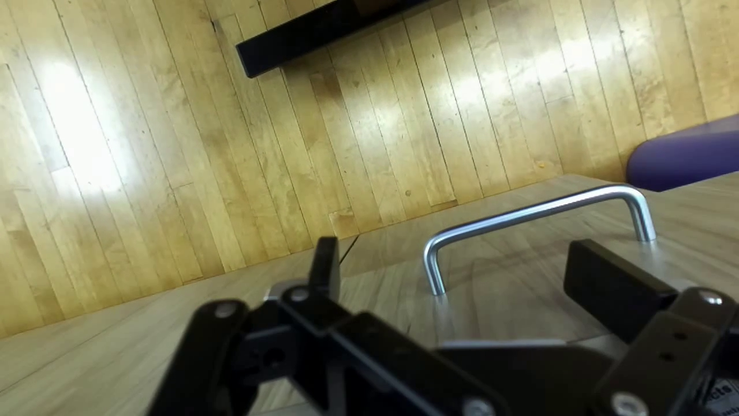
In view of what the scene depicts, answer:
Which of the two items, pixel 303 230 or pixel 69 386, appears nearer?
pixel 69 386

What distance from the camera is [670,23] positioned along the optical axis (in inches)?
32.95

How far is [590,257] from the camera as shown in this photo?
0.14 meters

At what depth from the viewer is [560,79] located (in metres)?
0.88

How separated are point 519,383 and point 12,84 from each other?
1.38 meters

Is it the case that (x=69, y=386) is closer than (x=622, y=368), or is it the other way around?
(x=622, y=368)

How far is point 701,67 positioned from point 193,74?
3.523 ft

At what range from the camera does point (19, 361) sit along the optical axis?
732 mm

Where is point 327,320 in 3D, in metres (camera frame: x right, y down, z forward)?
(-0.011, 0.027, 0.101)

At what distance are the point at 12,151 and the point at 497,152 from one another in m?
1.20

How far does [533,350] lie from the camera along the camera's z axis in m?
0.10

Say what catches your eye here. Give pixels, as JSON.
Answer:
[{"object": "handle", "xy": [531, 214]}]

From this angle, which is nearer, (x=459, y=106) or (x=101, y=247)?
(x=459, y=106)

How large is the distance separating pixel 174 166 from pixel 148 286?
1.038 feet

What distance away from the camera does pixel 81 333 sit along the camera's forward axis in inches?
31.51

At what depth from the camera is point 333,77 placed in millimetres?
941

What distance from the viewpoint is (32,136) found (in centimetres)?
106.7

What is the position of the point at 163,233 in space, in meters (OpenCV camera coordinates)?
(-0.516, 0.063, 1.048)
